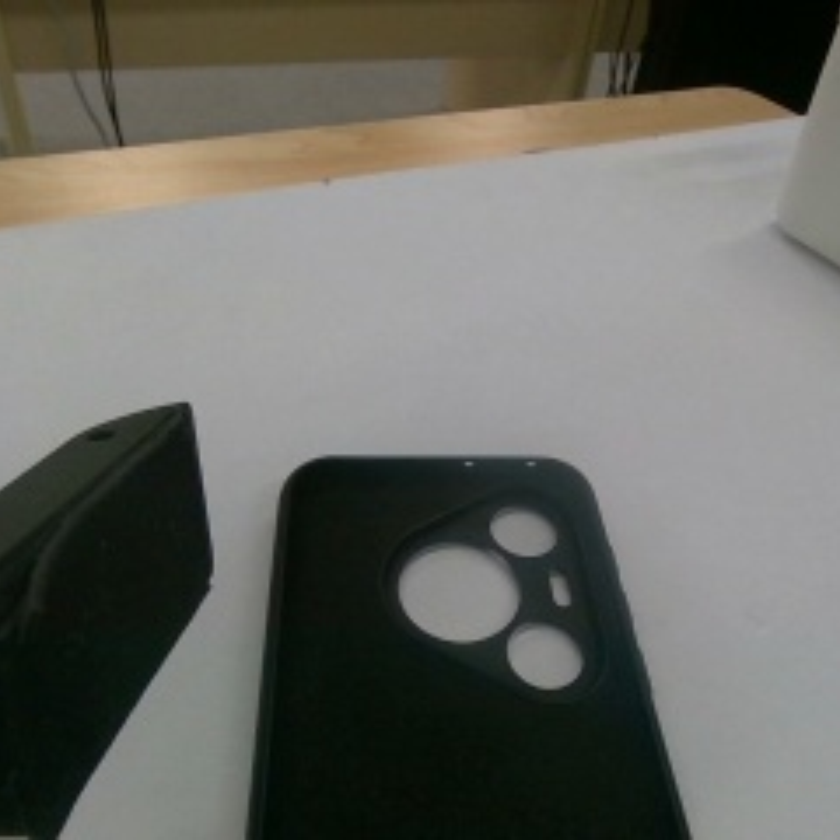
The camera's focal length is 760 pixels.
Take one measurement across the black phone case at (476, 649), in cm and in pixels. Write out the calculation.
Actual span ≈ 8.1 cm
Edges: (267, 649), (635, 649)
Span in pixels = 635 - 267 = 368 px
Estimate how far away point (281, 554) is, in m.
0.175
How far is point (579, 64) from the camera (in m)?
1.792
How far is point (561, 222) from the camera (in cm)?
33.1
